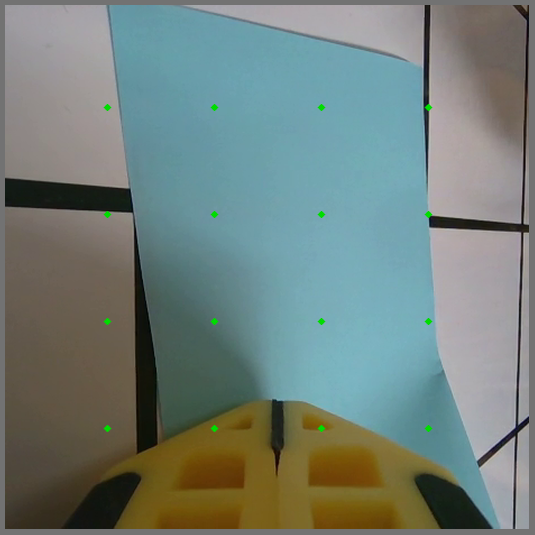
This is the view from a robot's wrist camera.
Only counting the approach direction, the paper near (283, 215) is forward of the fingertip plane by 1.0 inches.
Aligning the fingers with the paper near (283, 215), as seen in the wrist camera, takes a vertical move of 1.5 inches up.
